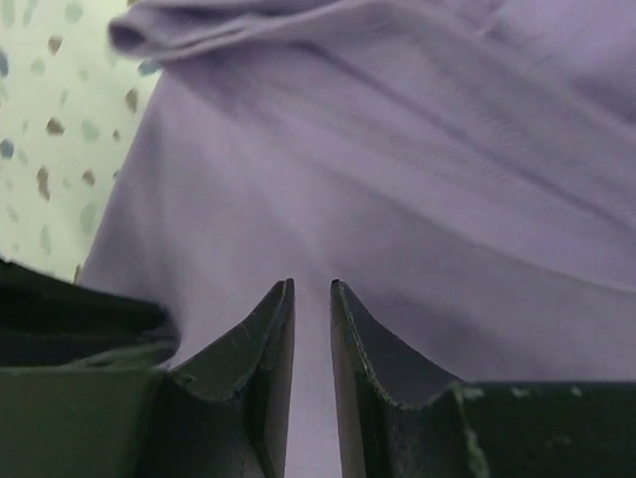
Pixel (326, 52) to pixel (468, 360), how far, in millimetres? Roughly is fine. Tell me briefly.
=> Approximately 121mm.
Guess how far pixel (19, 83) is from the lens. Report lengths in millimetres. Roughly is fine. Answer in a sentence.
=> It's 274mm away.
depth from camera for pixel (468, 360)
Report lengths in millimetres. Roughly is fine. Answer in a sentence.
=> The camera is 165mm from pixel (468, 360).
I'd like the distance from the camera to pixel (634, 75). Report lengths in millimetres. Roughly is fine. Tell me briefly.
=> About 133mm from the camera.
